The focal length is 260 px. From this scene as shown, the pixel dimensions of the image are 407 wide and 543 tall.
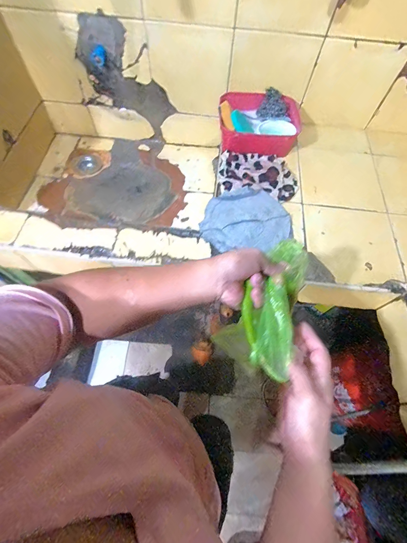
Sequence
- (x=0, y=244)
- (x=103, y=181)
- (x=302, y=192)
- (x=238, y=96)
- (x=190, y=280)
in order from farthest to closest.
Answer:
(x=103, y=181) > (x=238, y=96) > (x=302, y=192) > (x=0, y=244) > (x=190, y=280)

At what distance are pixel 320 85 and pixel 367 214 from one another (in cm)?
34.7

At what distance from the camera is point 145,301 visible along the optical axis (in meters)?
0.313

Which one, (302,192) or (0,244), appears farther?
(302,192)

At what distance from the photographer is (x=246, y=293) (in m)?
0.342

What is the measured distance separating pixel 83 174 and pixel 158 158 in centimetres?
22.7

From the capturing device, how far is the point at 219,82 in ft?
2.197

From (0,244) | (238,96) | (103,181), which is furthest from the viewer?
(103,181)

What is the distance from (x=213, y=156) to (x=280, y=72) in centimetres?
26.9

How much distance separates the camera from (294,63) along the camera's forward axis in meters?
0.617

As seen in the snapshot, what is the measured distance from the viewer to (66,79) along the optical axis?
0.687 m

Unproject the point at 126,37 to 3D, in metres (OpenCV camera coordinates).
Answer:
(-0.179, -0.542, 0.603)

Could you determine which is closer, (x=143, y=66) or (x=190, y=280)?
(x=190, y=280)

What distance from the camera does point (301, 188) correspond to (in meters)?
0.623

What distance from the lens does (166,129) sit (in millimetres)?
802

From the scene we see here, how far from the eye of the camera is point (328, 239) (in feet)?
1.860

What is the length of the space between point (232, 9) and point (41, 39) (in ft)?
1.413

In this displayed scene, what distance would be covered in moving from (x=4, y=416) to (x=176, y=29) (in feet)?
2.477

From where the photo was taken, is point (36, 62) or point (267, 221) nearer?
point (267, 221)

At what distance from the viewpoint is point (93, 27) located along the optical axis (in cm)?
57.9

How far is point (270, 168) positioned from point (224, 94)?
240 mm

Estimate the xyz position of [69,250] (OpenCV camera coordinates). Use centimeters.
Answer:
(-27.0, -4.1, 52.5)

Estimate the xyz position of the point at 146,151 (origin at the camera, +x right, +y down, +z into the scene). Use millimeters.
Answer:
(-179, -378, 817)
